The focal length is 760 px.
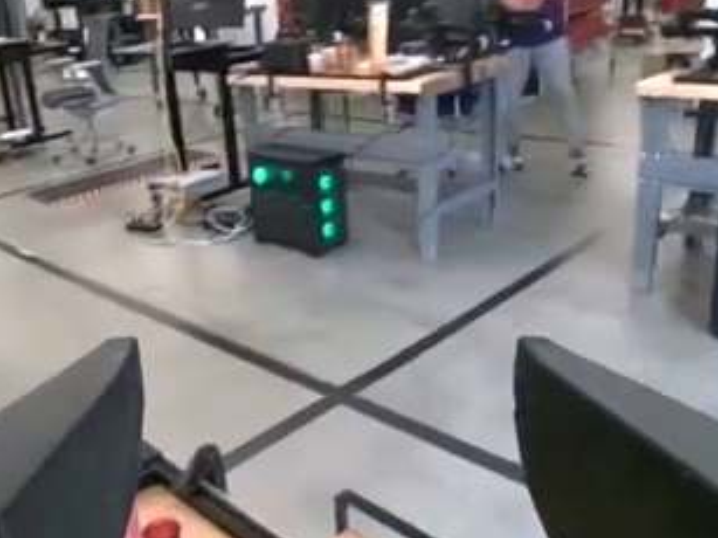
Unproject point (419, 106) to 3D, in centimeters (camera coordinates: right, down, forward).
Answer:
(25.4, -72.5, 342.9)

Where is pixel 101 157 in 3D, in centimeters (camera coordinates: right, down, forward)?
(-204.4, -88.0, 575.8)

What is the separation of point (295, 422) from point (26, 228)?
287.1 cm

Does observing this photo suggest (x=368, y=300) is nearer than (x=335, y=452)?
No

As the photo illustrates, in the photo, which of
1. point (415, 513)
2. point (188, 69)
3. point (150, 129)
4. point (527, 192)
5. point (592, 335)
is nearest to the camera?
point (415, 513)

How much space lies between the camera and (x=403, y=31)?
11.764 ft

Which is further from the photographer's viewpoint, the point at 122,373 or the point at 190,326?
the point at 190,326

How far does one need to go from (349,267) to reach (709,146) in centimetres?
157.6

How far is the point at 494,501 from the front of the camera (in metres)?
2.090

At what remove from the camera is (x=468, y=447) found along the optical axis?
2.315 m

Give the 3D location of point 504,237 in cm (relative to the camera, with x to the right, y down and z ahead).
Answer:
(70.4, -16.2, 394.6)

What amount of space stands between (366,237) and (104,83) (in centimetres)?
245.1

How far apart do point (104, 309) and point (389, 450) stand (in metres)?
1.641

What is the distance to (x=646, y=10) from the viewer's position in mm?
5546

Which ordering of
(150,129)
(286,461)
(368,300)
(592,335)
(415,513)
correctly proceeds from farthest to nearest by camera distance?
1. (150,129)
2. (368,300)
3. (592,335)
4. (286,461)
5. (415,513)

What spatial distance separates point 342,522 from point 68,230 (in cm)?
431.0

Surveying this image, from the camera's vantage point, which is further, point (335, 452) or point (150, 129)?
point (150, 129)

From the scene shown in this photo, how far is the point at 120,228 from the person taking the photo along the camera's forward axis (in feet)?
14.535

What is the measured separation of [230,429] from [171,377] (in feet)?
1.497

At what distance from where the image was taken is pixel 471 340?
115.83 inches

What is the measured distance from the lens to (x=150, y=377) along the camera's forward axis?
2792 millimetres

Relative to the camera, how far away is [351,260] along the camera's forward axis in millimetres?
3759

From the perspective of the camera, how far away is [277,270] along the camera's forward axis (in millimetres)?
3687
